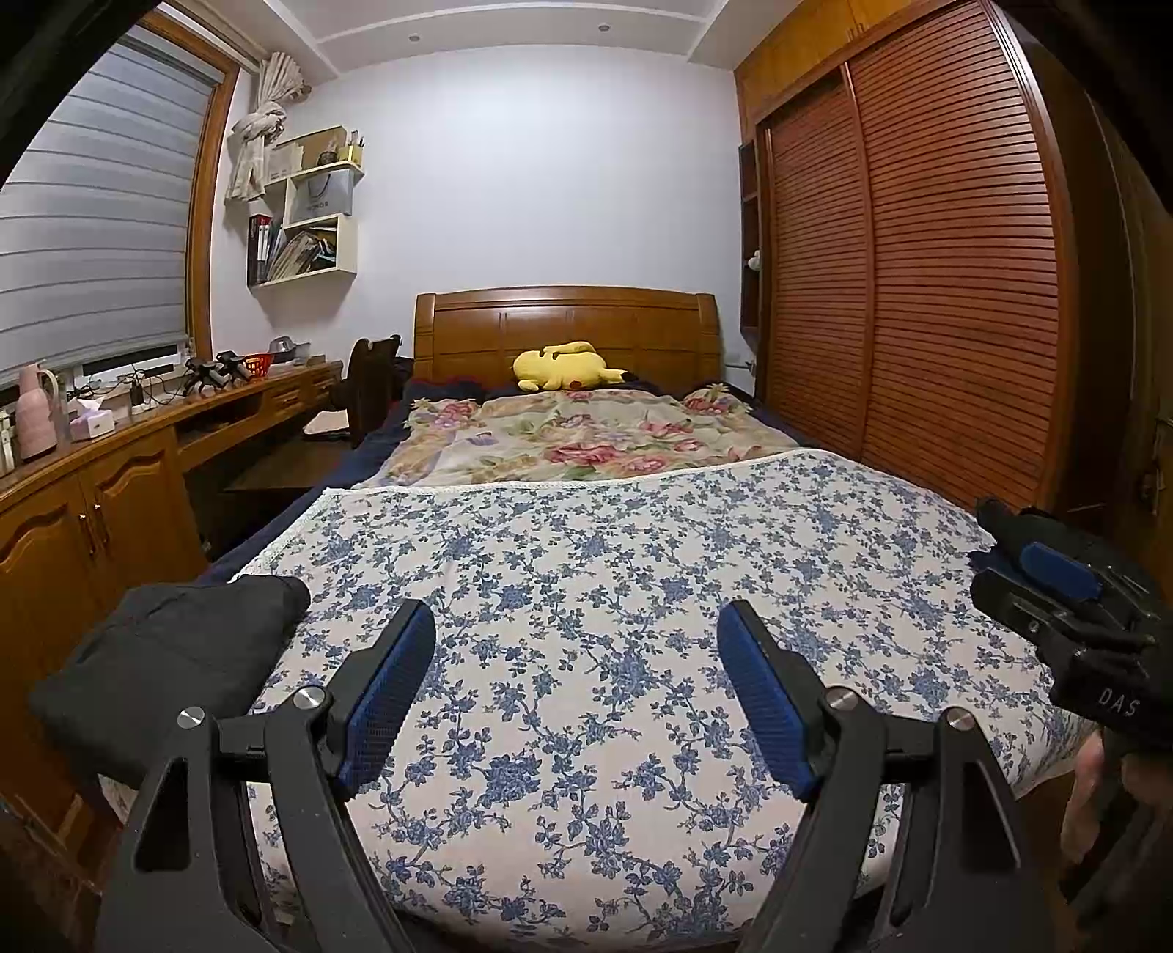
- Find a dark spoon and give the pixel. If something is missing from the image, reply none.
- none
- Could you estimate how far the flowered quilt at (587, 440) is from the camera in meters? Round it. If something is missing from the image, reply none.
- 1.4 m
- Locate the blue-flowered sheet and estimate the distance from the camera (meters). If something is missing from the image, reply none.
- (587, 558), 0.7 m
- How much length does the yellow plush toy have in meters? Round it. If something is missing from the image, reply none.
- 0.4 m
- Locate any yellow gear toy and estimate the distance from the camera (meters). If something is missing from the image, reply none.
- none
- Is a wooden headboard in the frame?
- yes
